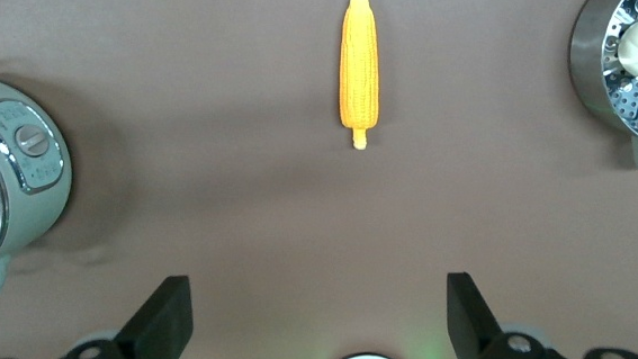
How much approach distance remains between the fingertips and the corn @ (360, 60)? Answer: Along the tool axis, the corn @ (360, 60) sits beyond the tool tip by 38.3 cm.
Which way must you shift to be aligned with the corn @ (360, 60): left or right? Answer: Aligning the TCP with the corn @ (360, 60) requires a shift to the right.
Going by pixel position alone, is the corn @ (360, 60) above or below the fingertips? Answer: The corn @ (360, 60) appears above the fingertips in the picture.
